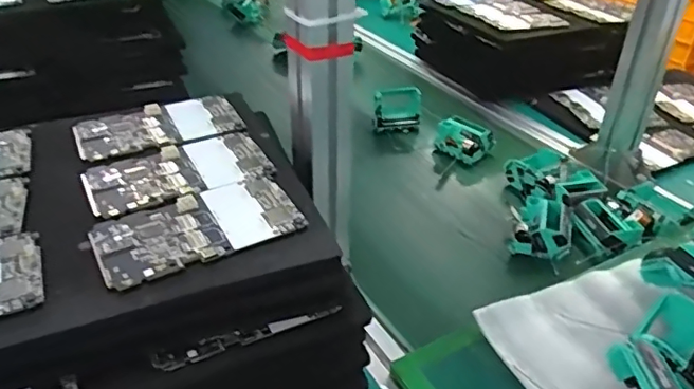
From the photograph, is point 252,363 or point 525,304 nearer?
point 252,363

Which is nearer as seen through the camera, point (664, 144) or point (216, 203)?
point (216, 203)

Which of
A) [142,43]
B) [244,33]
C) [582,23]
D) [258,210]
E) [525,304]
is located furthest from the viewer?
[244,33]

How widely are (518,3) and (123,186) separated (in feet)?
2.701

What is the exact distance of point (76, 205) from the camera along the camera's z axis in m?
0.396

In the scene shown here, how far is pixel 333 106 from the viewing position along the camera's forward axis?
18.72 inches

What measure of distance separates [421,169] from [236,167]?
398 millimetres

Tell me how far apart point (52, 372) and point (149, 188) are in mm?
135

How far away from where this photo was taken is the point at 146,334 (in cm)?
35.6

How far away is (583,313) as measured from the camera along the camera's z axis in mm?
558

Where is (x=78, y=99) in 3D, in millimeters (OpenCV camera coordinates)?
(-348, -123, 768)

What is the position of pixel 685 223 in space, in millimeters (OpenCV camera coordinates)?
(385, 33, 674)

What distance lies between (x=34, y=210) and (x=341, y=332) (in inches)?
8.75

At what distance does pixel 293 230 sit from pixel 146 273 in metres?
0.096

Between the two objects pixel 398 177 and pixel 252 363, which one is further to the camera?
pixel 398 177

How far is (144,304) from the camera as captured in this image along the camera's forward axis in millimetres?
344

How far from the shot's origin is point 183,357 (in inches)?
15.10

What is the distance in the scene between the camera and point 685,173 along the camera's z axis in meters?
0.796

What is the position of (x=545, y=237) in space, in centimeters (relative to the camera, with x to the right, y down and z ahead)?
(21.6, 4.7, 64.3)

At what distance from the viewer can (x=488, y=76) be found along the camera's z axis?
0.984 metres

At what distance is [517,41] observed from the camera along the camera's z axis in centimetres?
92.4

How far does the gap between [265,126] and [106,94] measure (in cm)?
37.4

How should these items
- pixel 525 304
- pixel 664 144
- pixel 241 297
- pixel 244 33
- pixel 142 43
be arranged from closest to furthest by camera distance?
1. pixel 241 297
2. pixel 525 304
3. pixel 142 43
4. pixel 664 144
5. pixel 244 33
